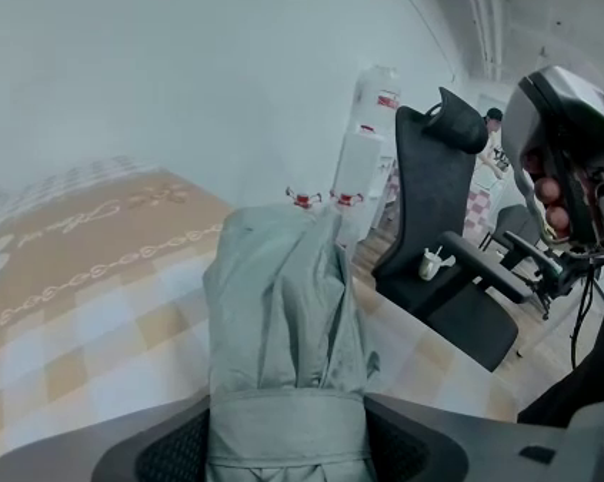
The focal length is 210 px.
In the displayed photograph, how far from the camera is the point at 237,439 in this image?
6.0 cm

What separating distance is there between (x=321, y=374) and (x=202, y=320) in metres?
0.091

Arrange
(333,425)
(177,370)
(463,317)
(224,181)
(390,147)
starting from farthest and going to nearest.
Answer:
(390,147), (224,181), (463,317), (177,370), (333,425)

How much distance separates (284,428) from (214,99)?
1041mm

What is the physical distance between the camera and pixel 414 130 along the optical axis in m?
0.637

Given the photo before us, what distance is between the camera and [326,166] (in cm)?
152.9

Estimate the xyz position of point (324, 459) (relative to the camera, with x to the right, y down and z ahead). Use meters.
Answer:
(0.011, 0.083, 0.056)

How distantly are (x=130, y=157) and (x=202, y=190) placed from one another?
448mm

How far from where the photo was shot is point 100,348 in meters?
0.092

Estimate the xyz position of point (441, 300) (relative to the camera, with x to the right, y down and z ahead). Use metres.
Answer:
(0.356, 0.135, 0.482)

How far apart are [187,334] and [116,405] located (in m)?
0.061

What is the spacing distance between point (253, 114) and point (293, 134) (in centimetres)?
28.7

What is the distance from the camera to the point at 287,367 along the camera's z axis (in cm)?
8.4

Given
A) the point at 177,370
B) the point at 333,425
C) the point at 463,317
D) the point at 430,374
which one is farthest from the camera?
the point at 463,317

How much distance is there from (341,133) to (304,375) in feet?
5.419

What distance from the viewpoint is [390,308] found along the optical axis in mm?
171

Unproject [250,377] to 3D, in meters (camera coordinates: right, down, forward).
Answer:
(-0.023, 0.061, 0.082)

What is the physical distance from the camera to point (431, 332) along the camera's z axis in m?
0.154

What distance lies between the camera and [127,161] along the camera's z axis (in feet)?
1.641

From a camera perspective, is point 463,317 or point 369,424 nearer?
point 369,424

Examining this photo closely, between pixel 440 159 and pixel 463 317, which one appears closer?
pixel 463 317

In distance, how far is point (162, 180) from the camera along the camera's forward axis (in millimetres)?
371
